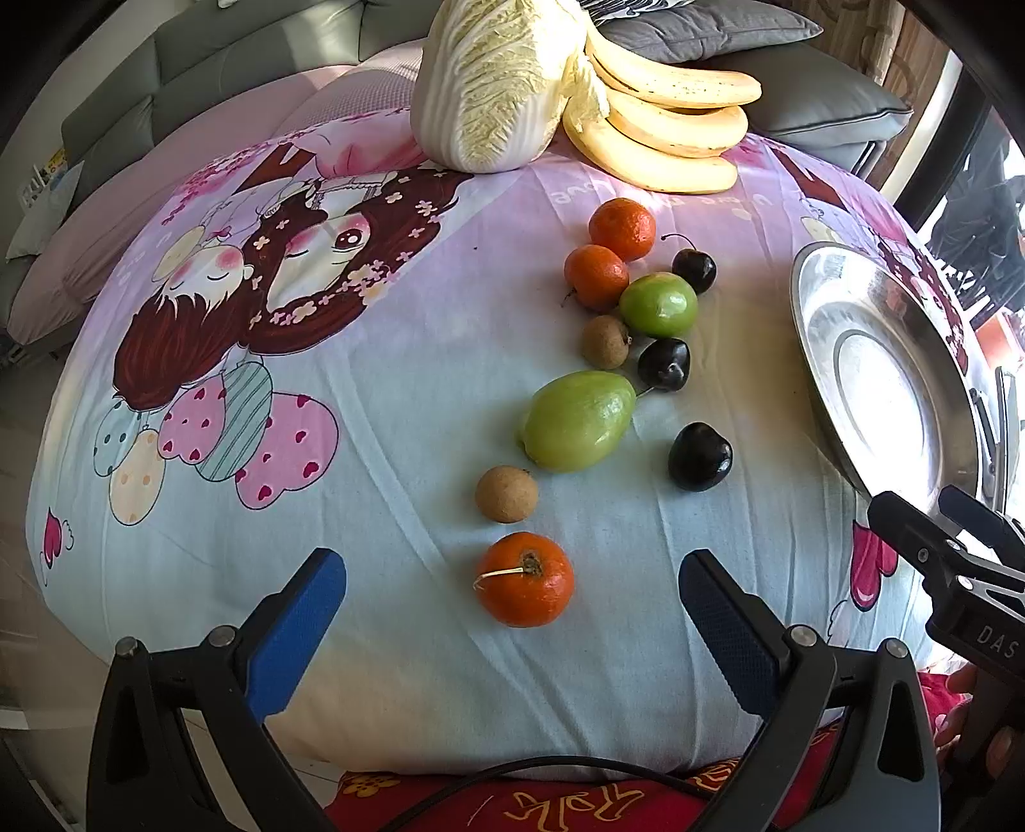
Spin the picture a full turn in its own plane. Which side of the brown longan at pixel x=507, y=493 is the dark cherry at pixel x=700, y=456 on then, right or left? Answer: Right.
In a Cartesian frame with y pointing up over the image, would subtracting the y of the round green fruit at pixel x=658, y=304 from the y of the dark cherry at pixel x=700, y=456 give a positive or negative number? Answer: Negative.
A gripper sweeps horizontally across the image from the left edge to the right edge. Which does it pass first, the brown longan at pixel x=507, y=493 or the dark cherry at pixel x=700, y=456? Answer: The brown longan.
